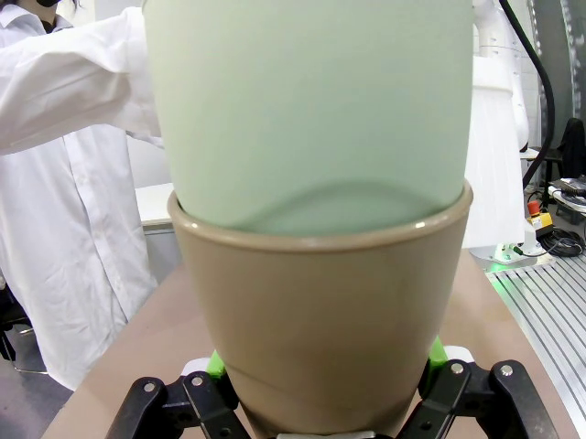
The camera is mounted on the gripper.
Distance from camera to pixel 558,309 minus distance to pixel 137,389: what is it? Measure in centimeters. Tell me briefly.

Something like 44.6 centimetres.

Distance from camera to pixel 145,274 minus distance to pixel 558,382: what is it? Measure in centimeters. Tell me briefly.

Something like 26.8 centimetres.

Distance from camera to pixel 325,393 minus distance to the mint cup seen at 311,110: what is it? Measure in centimeters. Tell me briefly.

Something like 2.5 centimetres.

Pick the nearer of pixel 335,337 and pixel 569,251. Answer in a sentence.

Pixel 335,337 is nearer.

